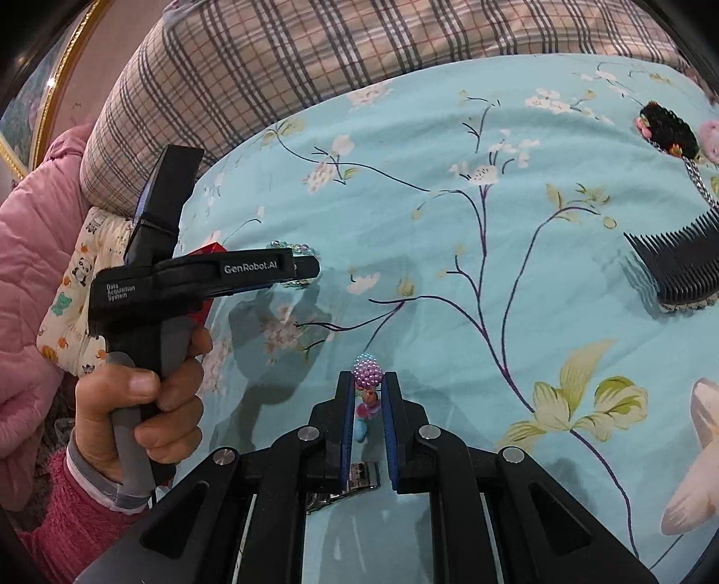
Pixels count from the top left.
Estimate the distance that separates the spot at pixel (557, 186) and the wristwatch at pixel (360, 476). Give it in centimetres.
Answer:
21 centimetres
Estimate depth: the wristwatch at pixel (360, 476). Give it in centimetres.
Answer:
13 centimetres
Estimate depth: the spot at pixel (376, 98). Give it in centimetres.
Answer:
28 centimetres
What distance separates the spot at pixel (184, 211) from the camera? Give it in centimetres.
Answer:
42 centimetres
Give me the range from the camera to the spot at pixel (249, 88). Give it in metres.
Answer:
0.30 metres
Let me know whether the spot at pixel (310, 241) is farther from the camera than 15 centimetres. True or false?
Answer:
true
